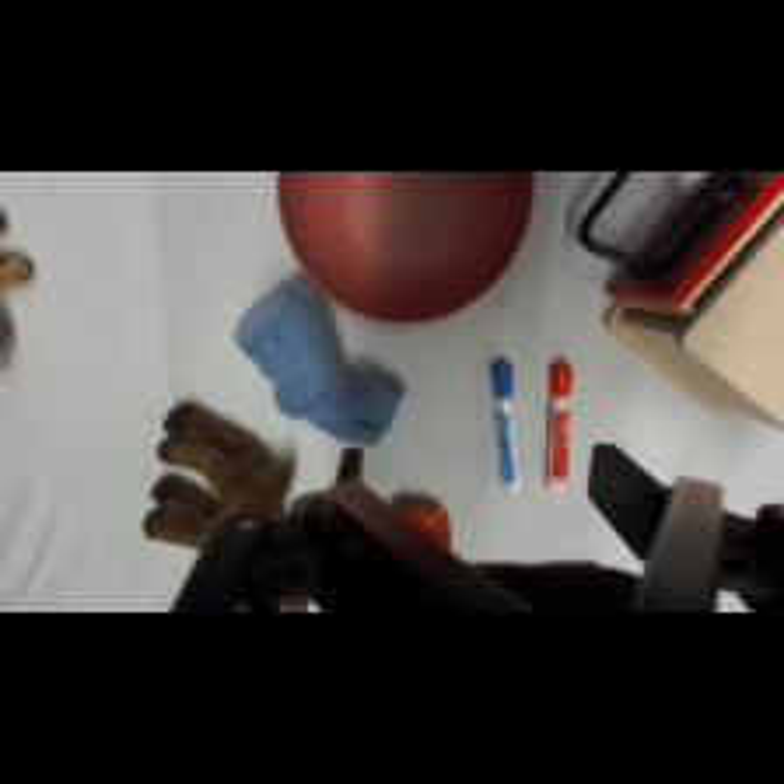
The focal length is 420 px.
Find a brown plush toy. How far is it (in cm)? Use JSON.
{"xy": [239, 470], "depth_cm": 36.0}
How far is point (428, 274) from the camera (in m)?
0.349
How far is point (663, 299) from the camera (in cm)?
28.4
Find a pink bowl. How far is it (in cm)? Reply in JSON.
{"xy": [386, 246], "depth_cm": 34.9}
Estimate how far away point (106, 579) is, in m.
0.441
